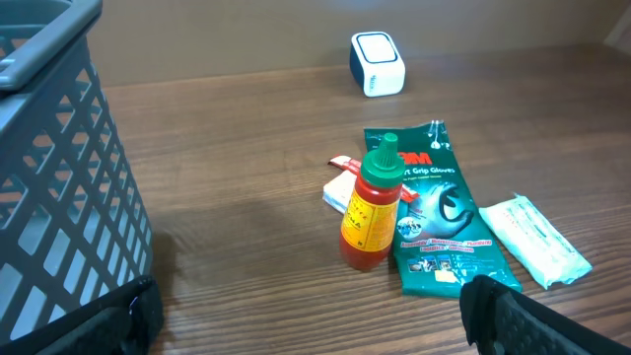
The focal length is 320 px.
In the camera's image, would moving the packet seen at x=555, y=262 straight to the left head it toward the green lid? yes
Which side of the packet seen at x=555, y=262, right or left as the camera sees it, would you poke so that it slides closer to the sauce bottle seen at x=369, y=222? right
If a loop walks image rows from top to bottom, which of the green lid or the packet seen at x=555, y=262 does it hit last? the packet
